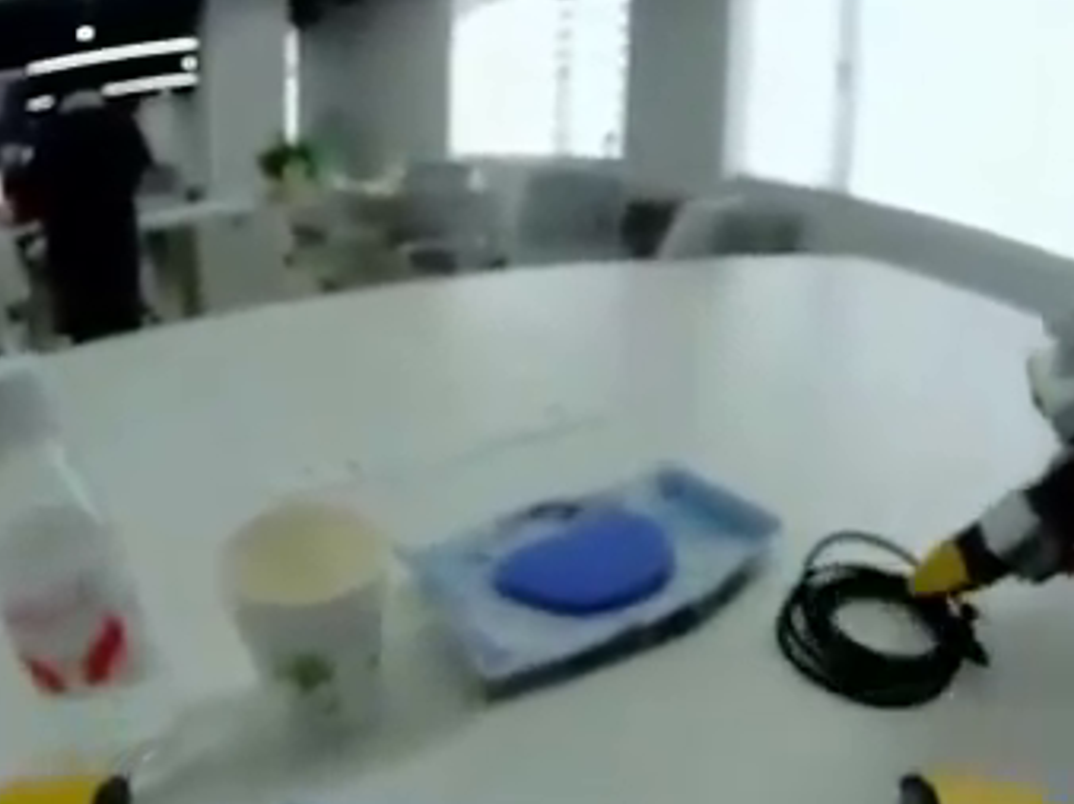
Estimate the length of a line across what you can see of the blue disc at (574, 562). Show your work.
Real span ≈ 9.5 cm
Opposite edges: (500, 562), (672, 562)
Span in pixels = 672 - 500 = 172 px
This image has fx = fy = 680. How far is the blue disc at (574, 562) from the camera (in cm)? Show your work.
Depth = focal length × real span / span in pixels = 680 × 9.5 / 172 = 37.6 cm
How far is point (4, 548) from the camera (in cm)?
17.0
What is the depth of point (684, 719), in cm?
28.0
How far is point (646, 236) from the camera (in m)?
2.441
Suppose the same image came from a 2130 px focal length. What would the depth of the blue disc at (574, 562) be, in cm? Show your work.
Depth = focal length × real span / span in pixels = 2130 × 9.5 / 172 = 117.6 cm
